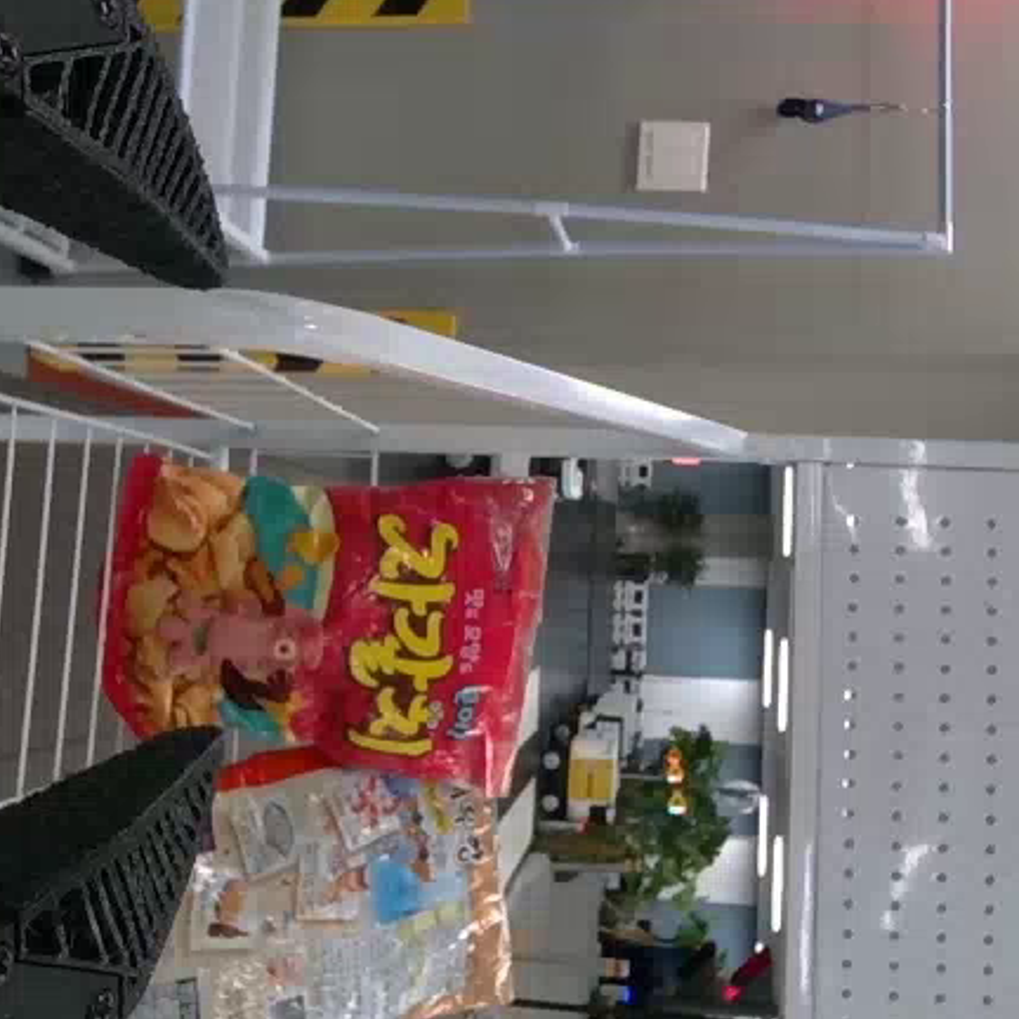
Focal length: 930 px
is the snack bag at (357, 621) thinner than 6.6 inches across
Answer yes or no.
yes
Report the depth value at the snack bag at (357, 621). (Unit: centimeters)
Approximately 44.7 centimeters.
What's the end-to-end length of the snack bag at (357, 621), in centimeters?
Approximately 21.3 centimeters.
